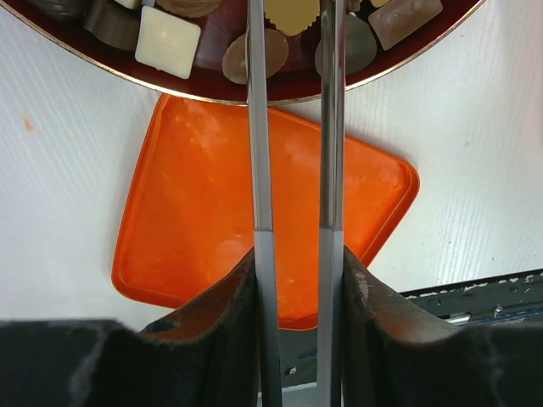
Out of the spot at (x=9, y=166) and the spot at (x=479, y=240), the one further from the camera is the spot at (x=479, y=240).
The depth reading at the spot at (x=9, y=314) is 31 cm.
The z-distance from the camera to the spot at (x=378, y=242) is 29 cm.
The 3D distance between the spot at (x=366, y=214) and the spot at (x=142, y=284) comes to 19 cm.
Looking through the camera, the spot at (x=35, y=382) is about 3 cm away.
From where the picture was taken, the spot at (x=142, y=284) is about 30 cm away.
